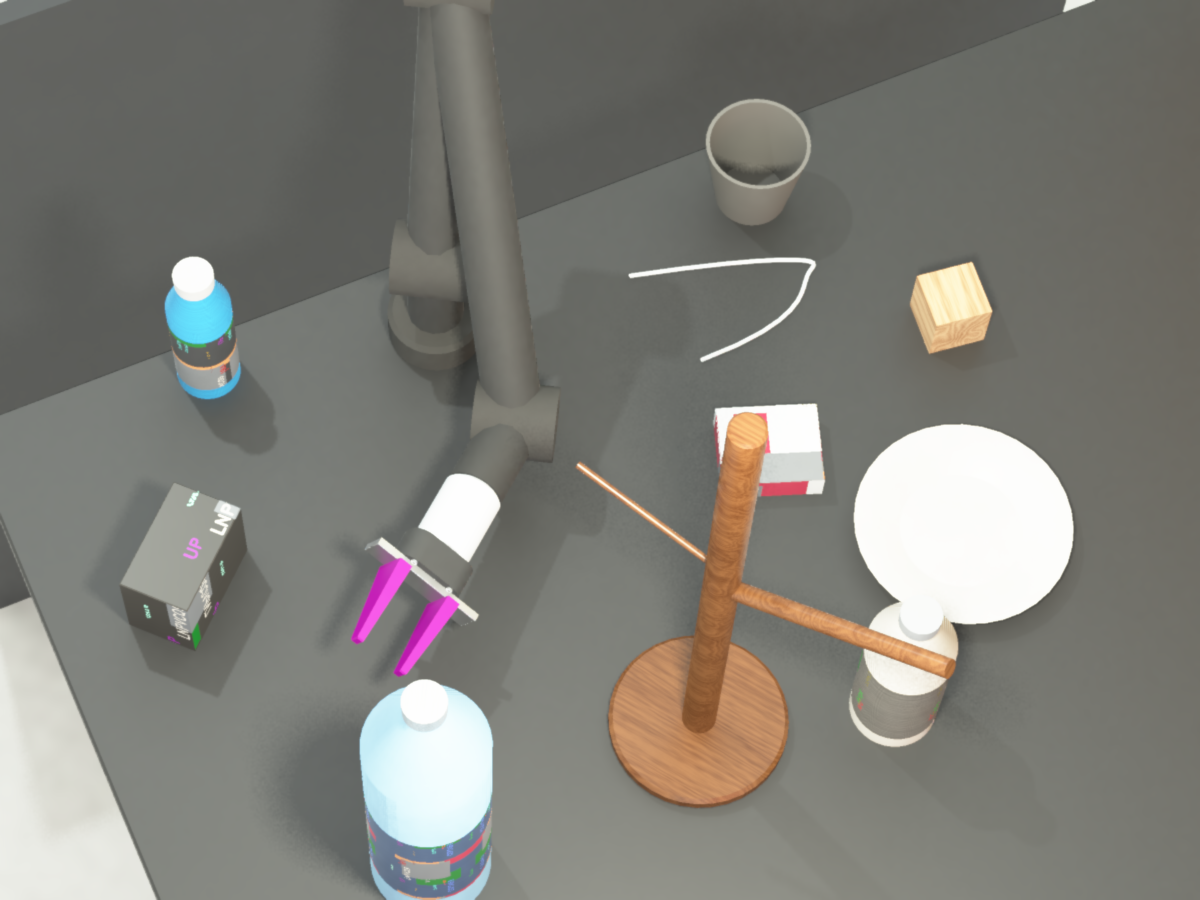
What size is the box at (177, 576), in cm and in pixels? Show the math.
Physical size: about 11.5 cm
Edge pixels: (149, 632), (218, 499)
Size in the image = sqrt((218 - 149)^2 + (632 - 499)^2) = 150 px
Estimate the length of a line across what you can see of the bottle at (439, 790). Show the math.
Physical size: about 8.5 cm
Edge pixels: (364, 790), (491, 790)
Size in the image = 491 - 364 = 127 px
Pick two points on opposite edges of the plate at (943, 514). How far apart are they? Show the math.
Physical size: about 16.7 cm
Edge pixels: (862, 481), (1065, 563)
Size in the image = sqrt((1065 - 862)^2 + (563 - 481)^2) = 219 px
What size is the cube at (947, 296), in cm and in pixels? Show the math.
Physical size: about 6.2 cm
Edge pixels: (940, 270), (960, 344)
Size in the image = sqrt((960 - 940)^2 + (344 - 270)^2) = 77 px
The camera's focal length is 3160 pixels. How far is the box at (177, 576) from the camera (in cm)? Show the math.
Depth = focal length * physical size / size in the image = 3160 * 11.5 / 150 = 242.3 cm
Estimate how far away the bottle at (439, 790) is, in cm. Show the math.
Depth = focal length * physical size / size in the image = 3160 * 8.5 / 127 = 211.5 cm
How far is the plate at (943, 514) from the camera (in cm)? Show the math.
Depth = focal length * physical size / size in the image = 3160 * 16.7 / 219 = 241.0 cm
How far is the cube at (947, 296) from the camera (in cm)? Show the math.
Depth = focal length * physical size / size in the image = 3160 * 6.2 / 77 = 254.4 cm
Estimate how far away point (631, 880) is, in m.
2.301
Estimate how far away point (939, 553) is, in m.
2.421
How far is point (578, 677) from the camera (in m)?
2.370
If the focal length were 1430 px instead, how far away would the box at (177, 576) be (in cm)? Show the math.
Depth = focal length * physical size / size in the image = 1430 * 11.5 / 150 = 109.6 cm
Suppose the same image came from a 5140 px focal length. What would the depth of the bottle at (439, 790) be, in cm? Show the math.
Depth = focal length * physical size / size in the image = 5140 * 8.5 / 127 = 344.0 cm
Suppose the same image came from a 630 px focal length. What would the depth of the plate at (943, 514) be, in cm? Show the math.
Depth = focal length * physical size / size in the image = 630 * 16.7 / 219 = 48.0 cm
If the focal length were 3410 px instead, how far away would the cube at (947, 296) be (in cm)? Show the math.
Depth = focal length * physical size / size in the image = 3410 * 6.2 / 77 = 274.6 cm
